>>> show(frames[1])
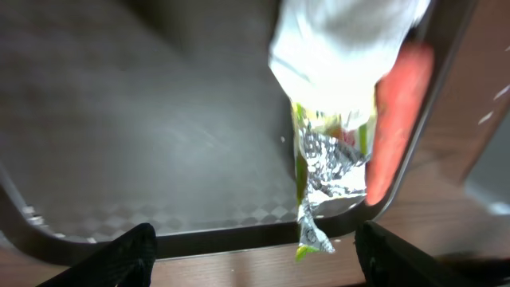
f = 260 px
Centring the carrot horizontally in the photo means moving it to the left.
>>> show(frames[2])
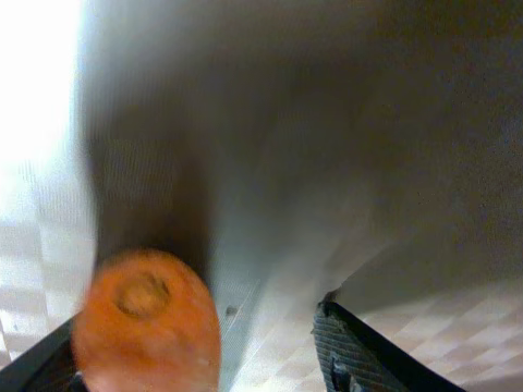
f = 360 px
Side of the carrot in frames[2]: left.
